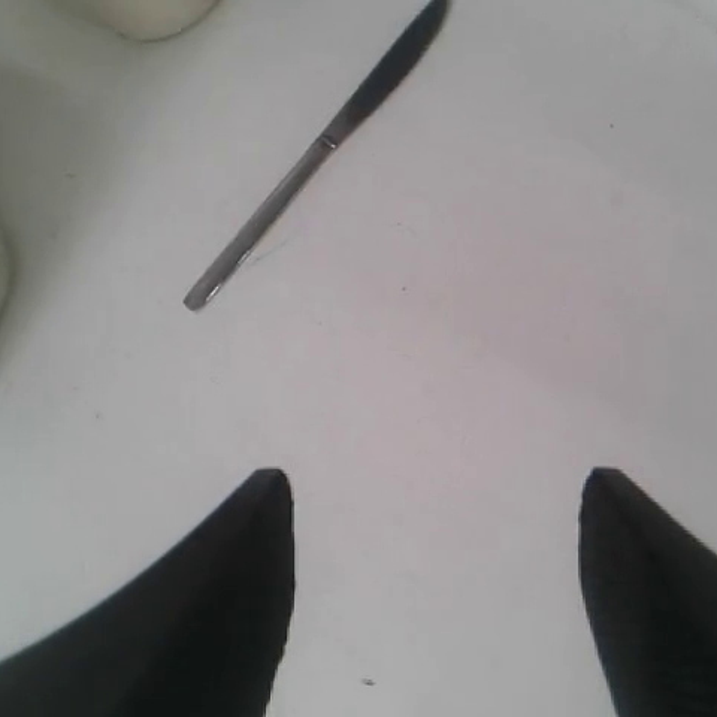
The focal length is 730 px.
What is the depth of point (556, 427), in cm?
32.9
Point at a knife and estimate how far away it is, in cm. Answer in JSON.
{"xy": [404, 56], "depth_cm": 38.8}
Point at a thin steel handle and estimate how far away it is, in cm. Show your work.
Pixel: (257, 224)
Edge pixels: (190, 308), (330, 139)
Apparent span = √((330 - 190)² + (308 - 139)²) = 219 px
True span ≈ 11.4 cm
Depth = focal length · true span / apparent span = 730 · 11.4 / 219 = 38.0 cm
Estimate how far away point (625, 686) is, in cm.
9.8
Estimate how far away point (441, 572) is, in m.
0.321
